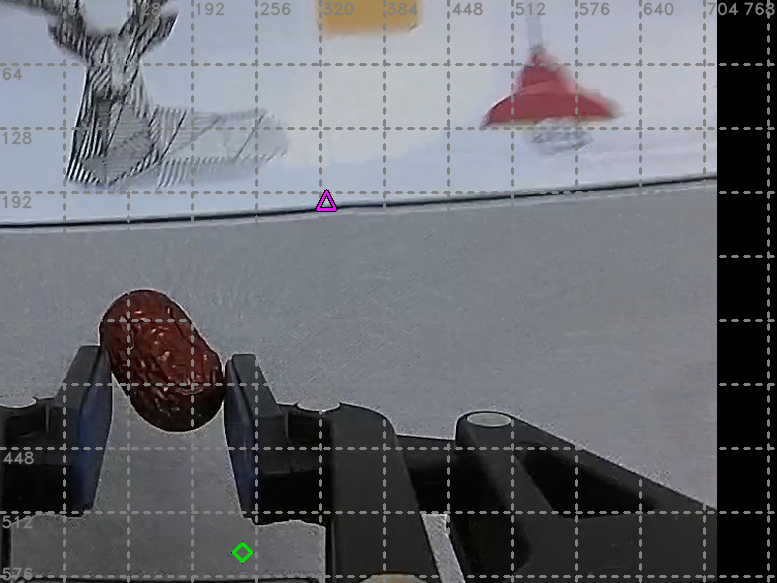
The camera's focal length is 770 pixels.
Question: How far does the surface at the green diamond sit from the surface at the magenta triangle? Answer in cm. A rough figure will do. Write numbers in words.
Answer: eighteen centimetres

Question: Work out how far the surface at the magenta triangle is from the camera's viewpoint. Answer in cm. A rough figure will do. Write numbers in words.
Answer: thirty-eight centimetres

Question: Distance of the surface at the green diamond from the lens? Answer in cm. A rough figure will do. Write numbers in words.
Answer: twenty-seven centimetres

